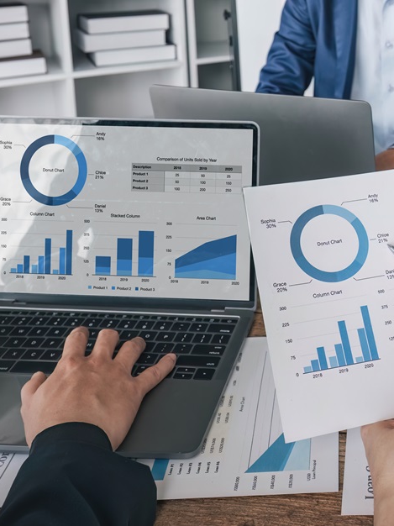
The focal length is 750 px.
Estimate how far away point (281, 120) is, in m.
1.19
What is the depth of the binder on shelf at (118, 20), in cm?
299.6
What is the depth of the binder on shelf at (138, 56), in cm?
306.2
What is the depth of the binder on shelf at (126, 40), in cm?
302.9
